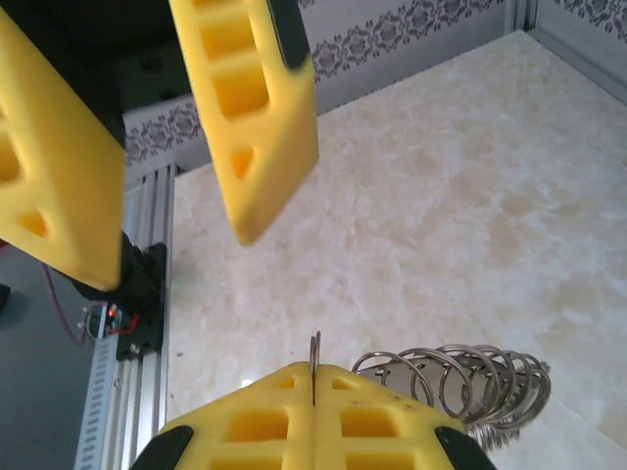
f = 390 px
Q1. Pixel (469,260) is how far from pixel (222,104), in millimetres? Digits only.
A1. 441

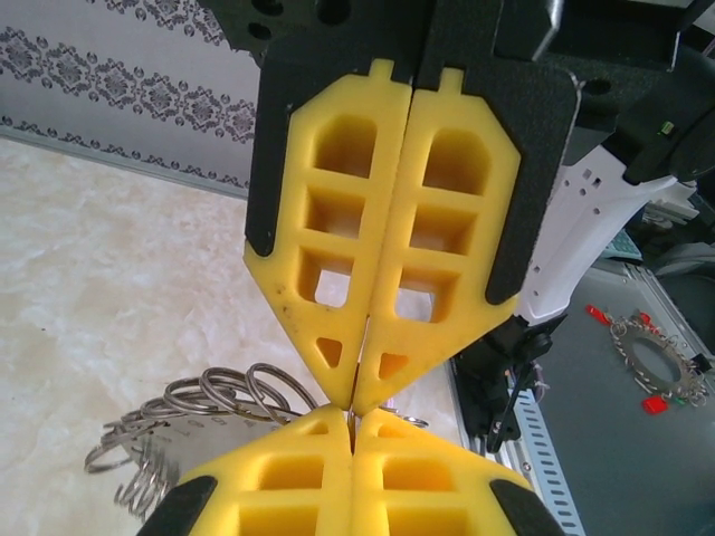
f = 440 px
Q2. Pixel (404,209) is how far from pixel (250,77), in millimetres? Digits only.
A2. 620

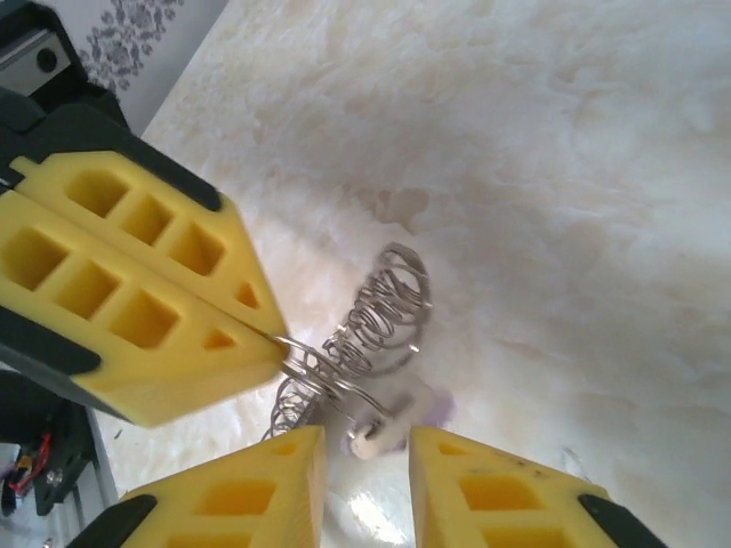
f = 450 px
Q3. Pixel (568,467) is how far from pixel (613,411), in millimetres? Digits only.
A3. 26

